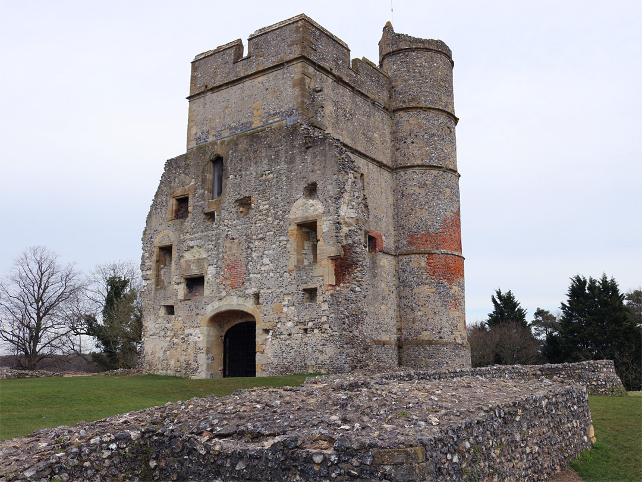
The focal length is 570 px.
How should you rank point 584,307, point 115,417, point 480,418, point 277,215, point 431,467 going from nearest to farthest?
point 431,467 < point 480,418 < point 115,417 < point 277,215 < point 584,307

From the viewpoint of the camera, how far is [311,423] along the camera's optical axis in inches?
252

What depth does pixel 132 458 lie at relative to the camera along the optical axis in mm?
7168

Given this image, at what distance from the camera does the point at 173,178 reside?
68.9 feet

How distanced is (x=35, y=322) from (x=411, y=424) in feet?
113

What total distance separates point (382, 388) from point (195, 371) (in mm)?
11536

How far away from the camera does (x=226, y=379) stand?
52.2 ft

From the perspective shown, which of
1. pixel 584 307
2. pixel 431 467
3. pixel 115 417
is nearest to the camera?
pixel 431 467

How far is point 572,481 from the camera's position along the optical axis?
27.9 feet

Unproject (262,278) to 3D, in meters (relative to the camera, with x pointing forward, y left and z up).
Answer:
(17.86, 1.83, -1.18)

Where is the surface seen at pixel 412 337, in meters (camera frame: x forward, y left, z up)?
(20.20, -3.22, -3.39)

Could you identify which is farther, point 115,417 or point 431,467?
point 115,417

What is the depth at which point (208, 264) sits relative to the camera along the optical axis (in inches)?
755

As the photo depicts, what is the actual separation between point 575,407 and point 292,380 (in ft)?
23.7

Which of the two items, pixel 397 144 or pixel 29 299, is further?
pixel 29 299

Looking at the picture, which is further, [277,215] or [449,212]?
[449,212]

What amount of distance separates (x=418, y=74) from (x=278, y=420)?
18442 millimetres

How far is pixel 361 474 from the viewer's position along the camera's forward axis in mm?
5387

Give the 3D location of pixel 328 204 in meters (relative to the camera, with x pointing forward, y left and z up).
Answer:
(16.89, -0.22, 1.06)

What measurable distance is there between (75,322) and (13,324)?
341 centimetres

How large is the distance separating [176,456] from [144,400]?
262 inches

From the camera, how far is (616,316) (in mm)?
32094

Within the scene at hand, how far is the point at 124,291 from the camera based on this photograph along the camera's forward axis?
3866 cm
